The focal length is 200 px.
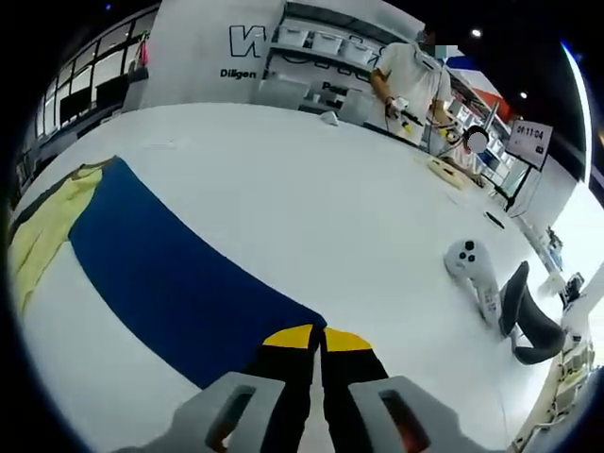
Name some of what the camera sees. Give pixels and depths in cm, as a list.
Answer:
- blue template [170,274]: 12.9 cm

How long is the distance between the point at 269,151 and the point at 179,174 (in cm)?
17.4

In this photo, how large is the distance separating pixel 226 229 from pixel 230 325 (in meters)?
0.098

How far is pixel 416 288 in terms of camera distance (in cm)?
19.0

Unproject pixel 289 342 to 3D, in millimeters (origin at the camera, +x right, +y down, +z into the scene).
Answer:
(-12, 50, 85)

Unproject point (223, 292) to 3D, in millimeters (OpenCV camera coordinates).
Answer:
(-67, 41, 133)

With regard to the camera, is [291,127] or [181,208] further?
[291,127]

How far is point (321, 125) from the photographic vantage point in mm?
637

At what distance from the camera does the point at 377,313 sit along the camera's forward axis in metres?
0.158

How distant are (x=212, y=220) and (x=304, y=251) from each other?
0.327ft

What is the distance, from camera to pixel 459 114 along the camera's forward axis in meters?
1.666

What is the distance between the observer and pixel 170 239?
15.2 centimetres

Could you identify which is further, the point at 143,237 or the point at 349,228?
the point at 349,228

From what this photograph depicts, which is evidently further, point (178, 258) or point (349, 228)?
point (349, 228)

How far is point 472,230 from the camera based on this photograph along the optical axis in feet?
1.176

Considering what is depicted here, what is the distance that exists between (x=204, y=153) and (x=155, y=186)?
12.1 cm

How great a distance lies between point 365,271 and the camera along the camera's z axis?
19.1 centimetres

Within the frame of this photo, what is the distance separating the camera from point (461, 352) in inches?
5.43
